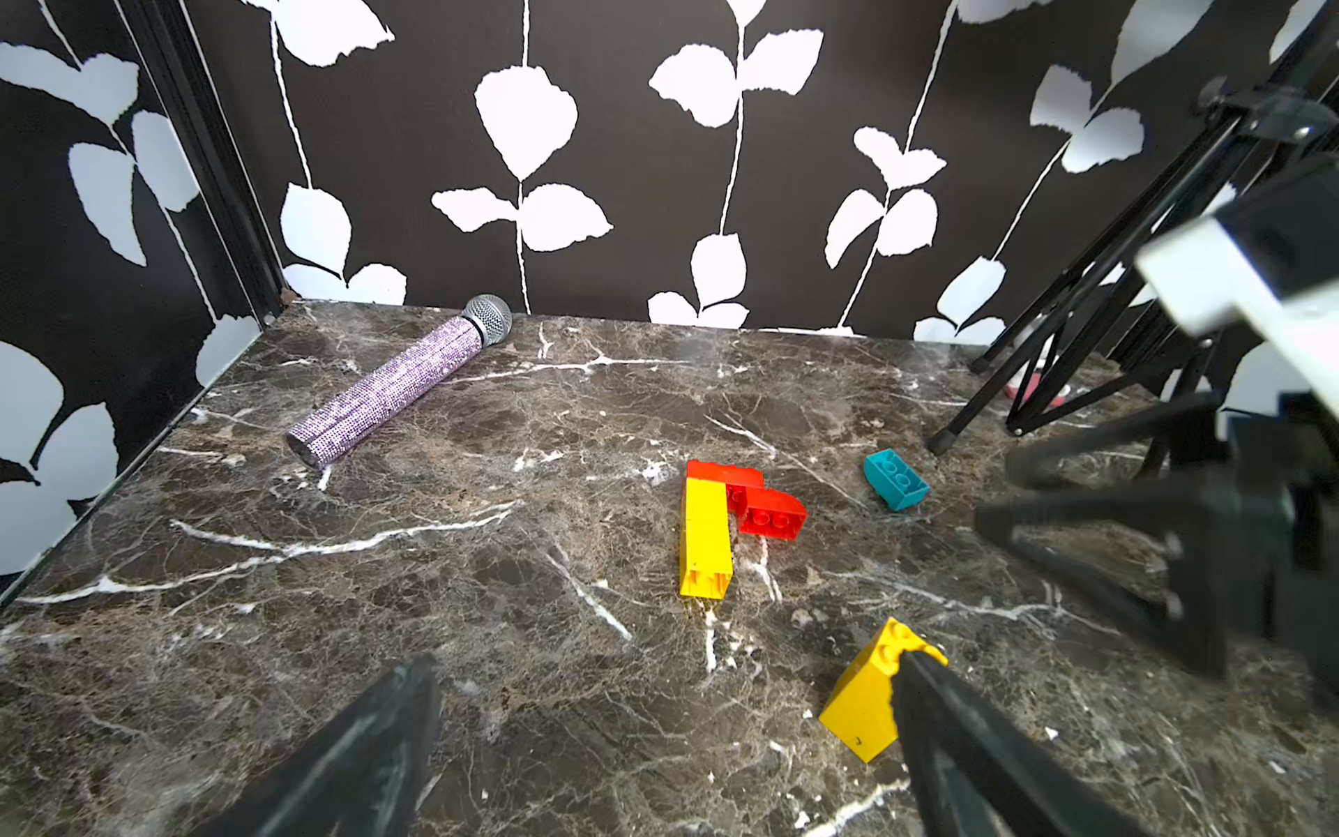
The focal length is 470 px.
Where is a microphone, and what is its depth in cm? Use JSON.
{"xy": [328, 434], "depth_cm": 35.9}
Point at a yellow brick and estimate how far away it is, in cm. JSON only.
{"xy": [858, 713], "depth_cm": 25.9}
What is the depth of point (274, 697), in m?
0.257
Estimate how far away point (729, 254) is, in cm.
59.5
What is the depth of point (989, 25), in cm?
47.3
